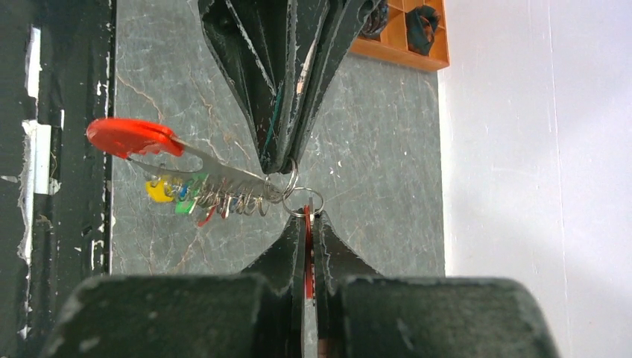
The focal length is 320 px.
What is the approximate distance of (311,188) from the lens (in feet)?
1.752

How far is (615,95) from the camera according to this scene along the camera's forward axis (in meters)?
0.579

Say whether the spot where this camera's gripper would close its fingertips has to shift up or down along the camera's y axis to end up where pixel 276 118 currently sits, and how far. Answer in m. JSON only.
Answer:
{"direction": "up", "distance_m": 0.044}

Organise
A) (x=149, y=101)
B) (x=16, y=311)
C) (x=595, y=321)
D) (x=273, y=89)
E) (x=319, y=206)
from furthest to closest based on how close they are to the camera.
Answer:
(x=595, y=321), (x=319, y=206), (x=149, y=101), (x=16, y=311), (x=273, y=89)

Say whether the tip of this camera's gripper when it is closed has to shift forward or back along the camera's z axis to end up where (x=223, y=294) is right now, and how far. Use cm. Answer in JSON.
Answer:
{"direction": "back", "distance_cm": 11.6}

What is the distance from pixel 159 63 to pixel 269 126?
32.2 centimetres

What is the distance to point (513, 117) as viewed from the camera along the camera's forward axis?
70.4 centimetres

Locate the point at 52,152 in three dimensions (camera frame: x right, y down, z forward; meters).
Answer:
(-0.265, -0.028, 0.323)

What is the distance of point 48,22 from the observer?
1.068 ft

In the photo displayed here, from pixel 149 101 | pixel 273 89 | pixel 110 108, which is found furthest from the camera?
pixel 149 101

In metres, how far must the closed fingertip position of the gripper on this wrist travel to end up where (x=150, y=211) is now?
0.300

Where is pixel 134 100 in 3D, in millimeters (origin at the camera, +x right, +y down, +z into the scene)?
(-211, -93, 375)

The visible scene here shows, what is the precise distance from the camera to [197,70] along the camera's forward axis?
42.5 cm

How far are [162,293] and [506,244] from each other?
0.821 meters

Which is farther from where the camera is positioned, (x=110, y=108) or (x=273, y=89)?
(x=110, y=108)

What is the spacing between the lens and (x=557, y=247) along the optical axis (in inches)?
25.20

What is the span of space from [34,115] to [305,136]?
32.1 centimetres

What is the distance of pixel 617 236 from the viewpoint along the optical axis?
57.5cm

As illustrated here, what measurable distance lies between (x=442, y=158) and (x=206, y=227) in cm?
63.2

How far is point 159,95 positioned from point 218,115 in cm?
7.7

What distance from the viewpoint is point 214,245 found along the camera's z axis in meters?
0.425

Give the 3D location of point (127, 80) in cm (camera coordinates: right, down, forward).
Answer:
(-21.7, -11.6, 37.2)

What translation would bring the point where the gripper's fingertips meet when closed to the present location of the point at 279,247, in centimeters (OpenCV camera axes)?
(-0.9, 0.4, -5.0)

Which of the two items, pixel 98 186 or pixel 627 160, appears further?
pixel 627 160

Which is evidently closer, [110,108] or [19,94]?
[19,94]

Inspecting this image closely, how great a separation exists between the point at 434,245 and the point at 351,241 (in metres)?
0.280

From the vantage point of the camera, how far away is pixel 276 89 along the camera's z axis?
0.462 ft
